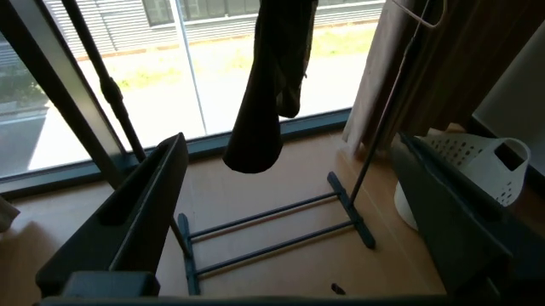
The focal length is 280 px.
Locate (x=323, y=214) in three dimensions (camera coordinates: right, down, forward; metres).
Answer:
(0.242, 0.287, 1.274)

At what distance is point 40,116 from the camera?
1.136 metres

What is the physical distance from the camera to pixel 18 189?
1.256 m

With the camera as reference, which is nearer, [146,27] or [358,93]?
[146,27]

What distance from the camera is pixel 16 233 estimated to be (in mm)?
1172

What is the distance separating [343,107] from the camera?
1.649m

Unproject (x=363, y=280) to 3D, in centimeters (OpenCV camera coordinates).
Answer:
(36.5, 50.8, 108.8)

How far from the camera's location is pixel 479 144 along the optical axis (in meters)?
1.177

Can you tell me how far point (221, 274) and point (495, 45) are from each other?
1541mm

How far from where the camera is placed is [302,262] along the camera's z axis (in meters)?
1.130

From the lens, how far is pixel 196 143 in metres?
1.474

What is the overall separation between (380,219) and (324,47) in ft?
2.753

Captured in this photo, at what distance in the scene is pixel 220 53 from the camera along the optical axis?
1220mm

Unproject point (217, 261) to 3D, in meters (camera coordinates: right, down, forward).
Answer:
(-0.212, 0.443, 1.123)

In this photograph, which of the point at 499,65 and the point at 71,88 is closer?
the point at 71,88

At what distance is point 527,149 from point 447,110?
52.0 cm

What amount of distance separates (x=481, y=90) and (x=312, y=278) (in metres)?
1.312

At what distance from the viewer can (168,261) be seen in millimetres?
1113

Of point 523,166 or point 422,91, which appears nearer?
point 523,166

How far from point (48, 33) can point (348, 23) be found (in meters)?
1.132

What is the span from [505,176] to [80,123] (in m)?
1.644
